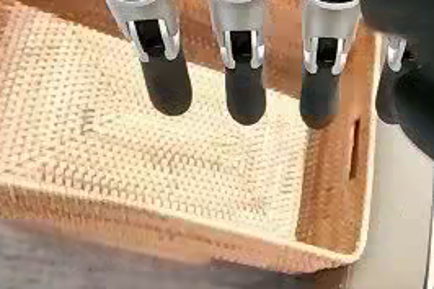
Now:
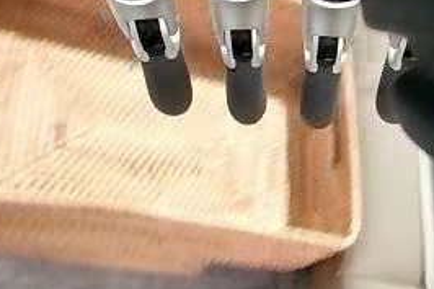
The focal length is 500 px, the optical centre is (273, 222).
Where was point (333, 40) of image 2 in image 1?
on the gripper
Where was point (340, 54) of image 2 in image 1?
on the gripper
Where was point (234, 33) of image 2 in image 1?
on the gripper
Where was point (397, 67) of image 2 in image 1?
on the gripper
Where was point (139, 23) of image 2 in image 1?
on the gripper
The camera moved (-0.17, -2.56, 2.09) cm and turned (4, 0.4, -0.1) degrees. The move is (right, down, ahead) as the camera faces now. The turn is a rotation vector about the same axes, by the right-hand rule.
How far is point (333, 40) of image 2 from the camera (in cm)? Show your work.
Match in image 1: it moves with the camera, so can't triangulate
Depth ~ 14.5 cm
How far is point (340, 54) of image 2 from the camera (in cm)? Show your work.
Match in image 1: it moves with the camera, so can't triangulate
Depth ~ 15.1 cm
